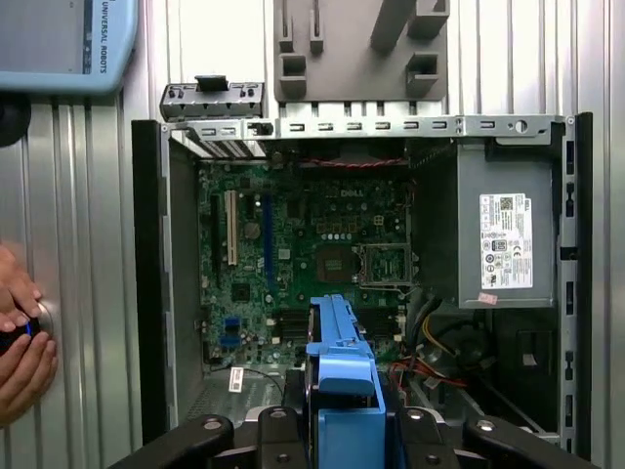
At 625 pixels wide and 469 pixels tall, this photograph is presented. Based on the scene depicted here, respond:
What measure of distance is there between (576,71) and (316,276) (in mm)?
406

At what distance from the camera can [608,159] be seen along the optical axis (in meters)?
0.472

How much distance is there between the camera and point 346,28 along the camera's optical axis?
0.459m

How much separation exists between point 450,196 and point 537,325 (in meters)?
0.137

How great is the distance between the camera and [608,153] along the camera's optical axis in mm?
472

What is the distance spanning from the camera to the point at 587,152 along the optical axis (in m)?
0.300

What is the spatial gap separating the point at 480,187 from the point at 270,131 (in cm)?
17.5

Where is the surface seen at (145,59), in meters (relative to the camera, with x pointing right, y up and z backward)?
(-0.203, 0.219, -0.465)

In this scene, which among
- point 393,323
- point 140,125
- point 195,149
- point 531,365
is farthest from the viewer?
point 393,323

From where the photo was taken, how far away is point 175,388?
309mm

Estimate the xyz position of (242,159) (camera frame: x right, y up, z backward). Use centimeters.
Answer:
(-8.0, 9.2, -44.3)

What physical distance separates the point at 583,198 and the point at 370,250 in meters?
0.214

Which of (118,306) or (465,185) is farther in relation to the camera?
(118,306)

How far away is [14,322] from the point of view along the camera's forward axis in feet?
1.422

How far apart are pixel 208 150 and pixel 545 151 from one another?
31.0 centimetres

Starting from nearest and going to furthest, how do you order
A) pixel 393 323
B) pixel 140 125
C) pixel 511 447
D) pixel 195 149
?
pixel 511 447 < pixel 140 125 < pixel 195 149 < pixel 393 323

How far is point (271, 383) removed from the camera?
1.464 ft

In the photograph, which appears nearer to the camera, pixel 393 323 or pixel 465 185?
pixel 465 185

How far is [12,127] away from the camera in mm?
463

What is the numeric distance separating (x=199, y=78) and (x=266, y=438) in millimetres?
311

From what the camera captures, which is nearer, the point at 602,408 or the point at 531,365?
the point at 531,365

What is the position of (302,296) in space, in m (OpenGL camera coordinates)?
(-0.012, -0.067, -0.455)

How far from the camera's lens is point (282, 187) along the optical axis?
17.80 inches
